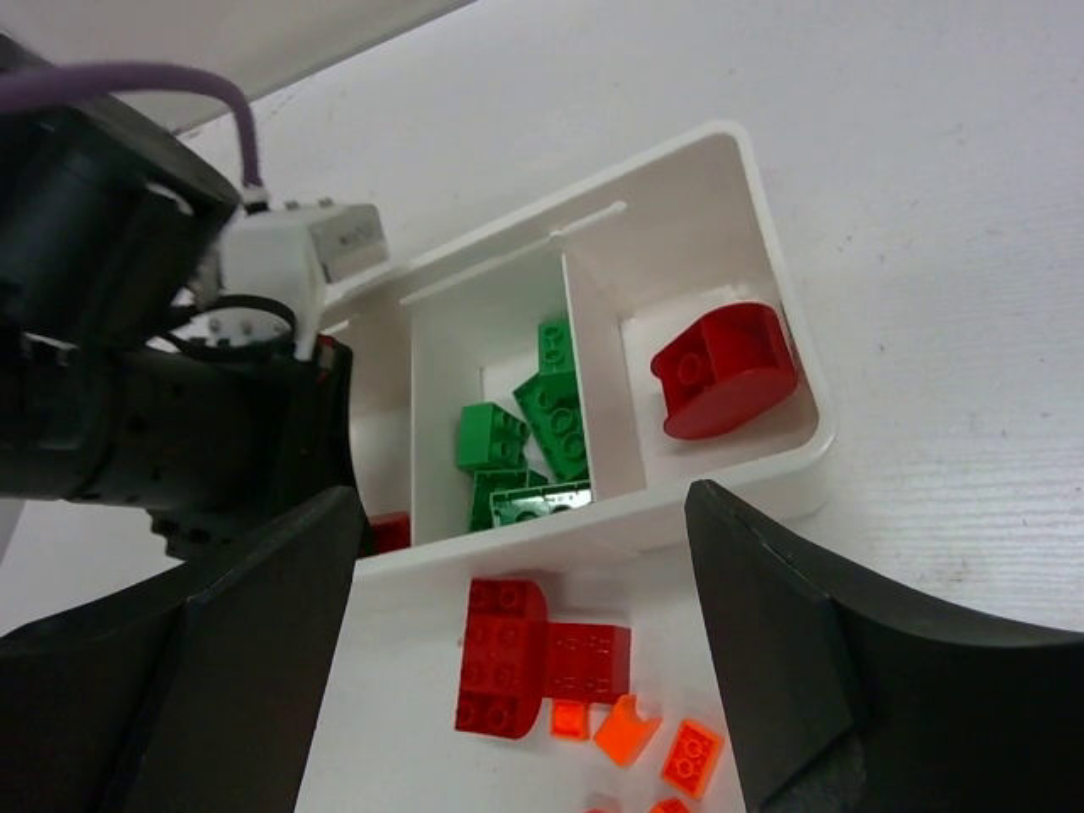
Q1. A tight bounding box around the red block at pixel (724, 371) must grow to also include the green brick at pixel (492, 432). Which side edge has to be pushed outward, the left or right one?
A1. left

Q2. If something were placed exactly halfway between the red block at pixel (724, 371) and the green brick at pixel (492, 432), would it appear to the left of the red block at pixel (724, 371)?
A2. yes

